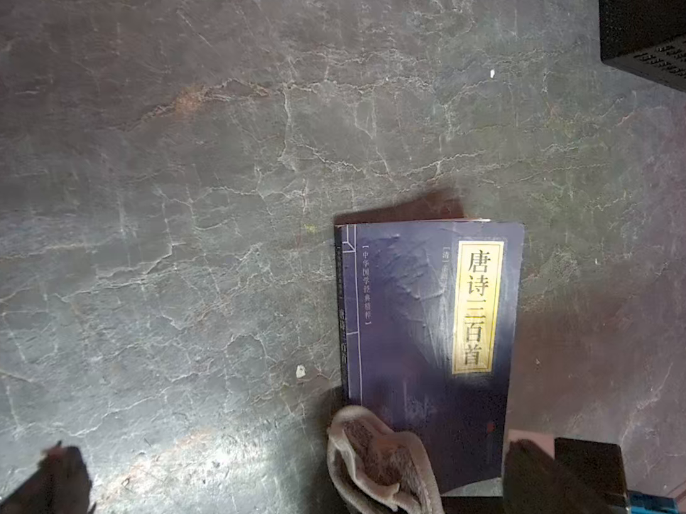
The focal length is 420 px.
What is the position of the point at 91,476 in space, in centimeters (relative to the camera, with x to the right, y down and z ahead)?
(-12.1, 9.7, 19.6)

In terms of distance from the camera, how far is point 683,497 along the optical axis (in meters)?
0.63

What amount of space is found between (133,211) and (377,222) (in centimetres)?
16.3

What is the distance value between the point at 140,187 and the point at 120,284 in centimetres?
4.6

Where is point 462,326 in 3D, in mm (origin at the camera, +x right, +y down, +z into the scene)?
(84, 46, 324)

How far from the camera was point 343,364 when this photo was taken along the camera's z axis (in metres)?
0.28

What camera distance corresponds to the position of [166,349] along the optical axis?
0.21 metres

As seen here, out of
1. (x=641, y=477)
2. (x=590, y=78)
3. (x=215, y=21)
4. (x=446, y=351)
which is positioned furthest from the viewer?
(x=641, y=477)

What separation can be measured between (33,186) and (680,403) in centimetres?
76.2

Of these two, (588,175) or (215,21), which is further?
(588,175)

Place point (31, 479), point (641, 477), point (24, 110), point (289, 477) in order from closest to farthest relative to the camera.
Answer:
point (31, 479)
point (24, 110)
point (289, 477)
point (641, 477)

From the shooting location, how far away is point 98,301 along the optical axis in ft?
0.64

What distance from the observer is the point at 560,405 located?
44.8cm

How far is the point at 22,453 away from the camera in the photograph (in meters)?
0.18

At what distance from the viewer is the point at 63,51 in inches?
7.06

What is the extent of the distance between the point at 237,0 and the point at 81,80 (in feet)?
0.33

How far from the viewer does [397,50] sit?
1.010 ft

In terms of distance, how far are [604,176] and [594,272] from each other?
0.10m

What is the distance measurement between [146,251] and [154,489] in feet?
0.37

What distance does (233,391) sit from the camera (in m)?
0.24

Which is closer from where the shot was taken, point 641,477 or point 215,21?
point 215,21

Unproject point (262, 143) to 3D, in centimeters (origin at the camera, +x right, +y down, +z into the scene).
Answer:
(-4.9, -6.4, 24.4)

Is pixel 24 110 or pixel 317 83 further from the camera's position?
pixel 317 83
